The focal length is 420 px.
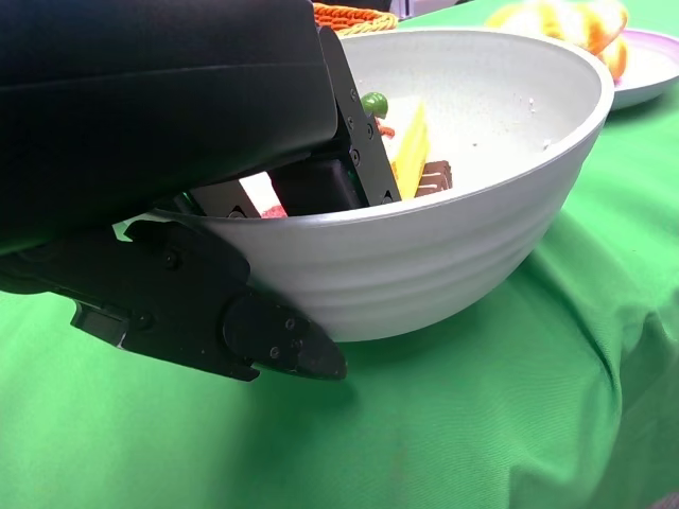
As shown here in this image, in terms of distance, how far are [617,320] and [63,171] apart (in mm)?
206

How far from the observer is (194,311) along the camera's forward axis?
10.2 cm

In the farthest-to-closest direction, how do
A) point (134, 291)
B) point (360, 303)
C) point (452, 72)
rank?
point (452, 72), point (360, 303), point (134, 291)

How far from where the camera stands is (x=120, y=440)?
16.8 centimetres

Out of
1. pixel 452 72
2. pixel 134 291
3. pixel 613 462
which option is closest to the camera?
pixel 134 291

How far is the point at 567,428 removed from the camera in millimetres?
151

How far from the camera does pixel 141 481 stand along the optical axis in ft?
0.503

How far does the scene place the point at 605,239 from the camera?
22.3 centimetres

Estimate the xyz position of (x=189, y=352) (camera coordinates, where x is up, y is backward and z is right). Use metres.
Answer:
(-0.024, -0.101, -0.038)

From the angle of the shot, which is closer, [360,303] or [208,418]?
[360,303]

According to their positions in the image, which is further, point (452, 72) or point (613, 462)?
point (452, 72)

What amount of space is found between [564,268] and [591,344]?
43mm

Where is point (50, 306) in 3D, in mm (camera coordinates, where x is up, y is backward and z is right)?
(-30, -237, -171)

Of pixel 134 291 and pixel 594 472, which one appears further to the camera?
pixel 594 472

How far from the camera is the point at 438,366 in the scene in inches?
6.97

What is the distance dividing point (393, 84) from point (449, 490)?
0.220m

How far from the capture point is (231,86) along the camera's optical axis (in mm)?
79

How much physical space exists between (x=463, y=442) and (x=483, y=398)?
21 millimetres

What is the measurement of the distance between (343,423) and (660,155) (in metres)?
0.277

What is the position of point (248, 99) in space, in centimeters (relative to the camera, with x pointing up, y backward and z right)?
(3.1, -8.2, -1.9)

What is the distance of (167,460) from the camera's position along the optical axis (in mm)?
158

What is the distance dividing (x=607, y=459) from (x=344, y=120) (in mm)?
150

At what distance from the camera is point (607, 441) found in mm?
150
